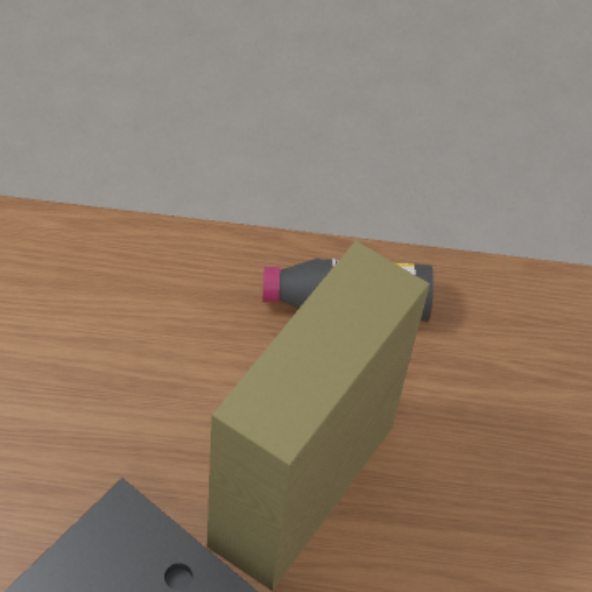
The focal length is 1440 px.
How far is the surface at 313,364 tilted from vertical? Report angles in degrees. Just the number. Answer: 90
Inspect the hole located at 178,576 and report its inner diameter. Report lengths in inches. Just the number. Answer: 0.8
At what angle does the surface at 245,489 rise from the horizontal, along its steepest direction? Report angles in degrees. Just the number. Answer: 90
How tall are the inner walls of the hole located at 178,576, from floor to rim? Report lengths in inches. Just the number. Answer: 0.4
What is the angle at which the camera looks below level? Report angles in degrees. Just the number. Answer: 57
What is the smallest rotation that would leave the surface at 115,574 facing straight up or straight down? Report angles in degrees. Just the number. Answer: 0
